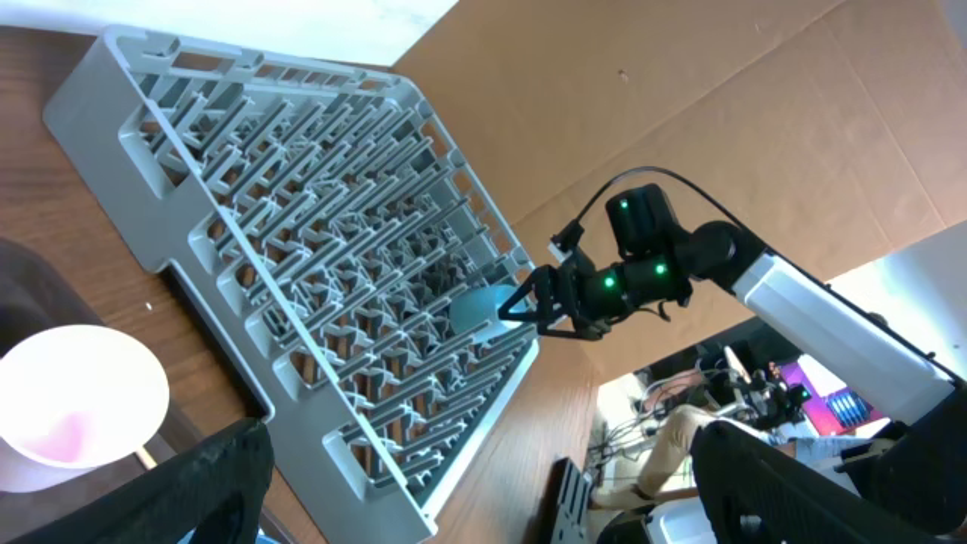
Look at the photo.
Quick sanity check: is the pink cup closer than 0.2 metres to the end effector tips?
no

